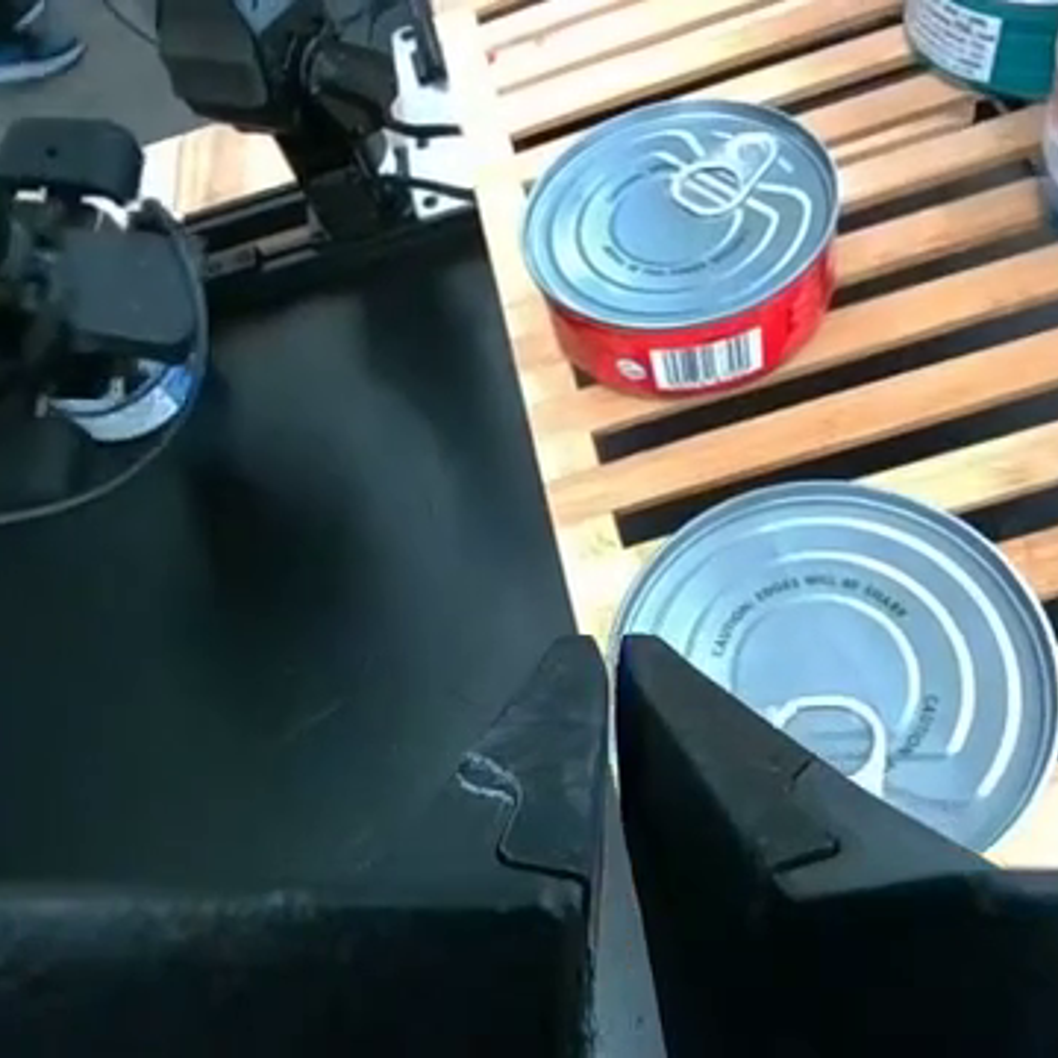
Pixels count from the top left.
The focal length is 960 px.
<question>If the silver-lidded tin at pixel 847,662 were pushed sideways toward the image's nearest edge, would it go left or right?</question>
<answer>right</answer>
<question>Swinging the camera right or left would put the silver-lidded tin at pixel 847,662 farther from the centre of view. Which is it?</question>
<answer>left</answer>
